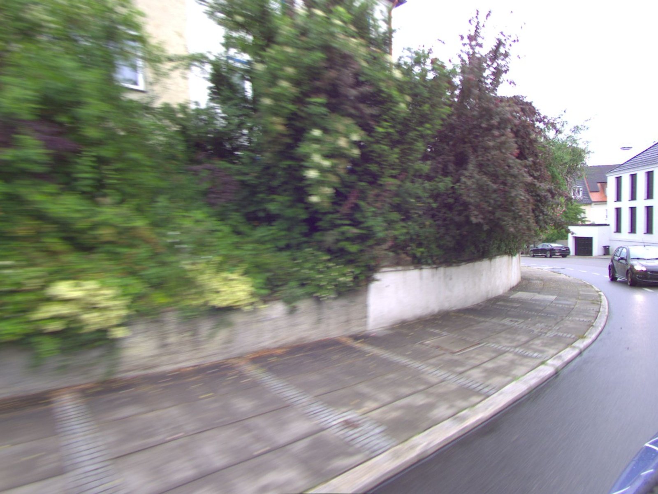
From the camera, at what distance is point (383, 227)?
6156 mm

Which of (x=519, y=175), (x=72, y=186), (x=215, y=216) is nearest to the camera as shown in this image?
(x=72, y=186)

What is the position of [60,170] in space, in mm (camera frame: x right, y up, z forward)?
(-3199, 877, 4867)

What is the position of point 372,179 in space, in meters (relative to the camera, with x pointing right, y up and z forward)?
(0.64, 0.95, 5.96)

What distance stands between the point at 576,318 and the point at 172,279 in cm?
752

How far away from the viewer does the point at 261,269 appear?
5.23m

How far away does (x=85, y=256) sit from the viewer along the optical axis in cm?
400

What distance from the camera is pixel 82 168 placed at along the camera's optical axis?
15.6ft

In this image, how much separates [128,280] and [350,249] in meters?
2.82

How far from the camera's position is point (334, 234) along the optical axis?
17.9 ft

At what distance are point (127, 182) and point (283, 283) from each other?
2.24 m

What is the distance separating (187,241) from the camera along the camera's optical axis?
16.2 ft

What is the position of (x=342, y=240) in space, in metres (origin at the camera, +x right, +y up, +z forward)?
(0.19, 0.09, 5.72)

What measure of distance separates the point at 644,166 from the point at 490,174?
38.0 meters

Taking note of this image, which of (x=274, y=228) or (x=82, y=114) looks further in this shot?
(x=274, y=228)

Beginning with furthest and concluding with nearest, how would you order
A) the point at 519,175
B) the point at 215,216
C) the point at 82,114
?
the point at 519,175
the point at 215,216
the point at 82,114

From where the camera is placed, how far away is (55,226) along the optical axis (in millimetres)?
3900

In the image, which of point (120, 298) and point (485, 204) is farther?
point (485, 204)

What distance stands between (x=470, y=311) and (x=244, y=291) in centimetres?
522

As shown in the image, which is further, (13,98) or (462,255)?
(462,255)

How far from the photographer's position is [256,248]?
571cm

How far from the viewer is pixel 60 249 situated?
4.26 metres

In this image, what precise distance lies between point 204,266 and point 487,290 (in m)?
7.41
